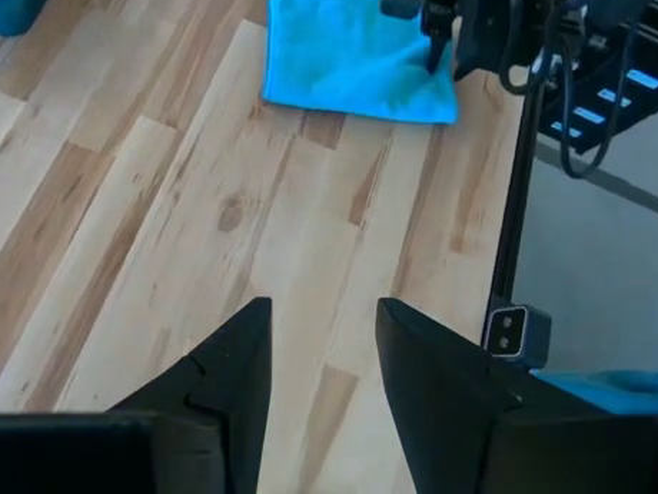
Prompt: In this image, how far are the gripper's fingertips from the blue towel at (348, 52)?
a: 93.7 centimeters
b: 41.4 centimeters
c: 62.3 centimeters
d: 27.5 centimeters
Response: b

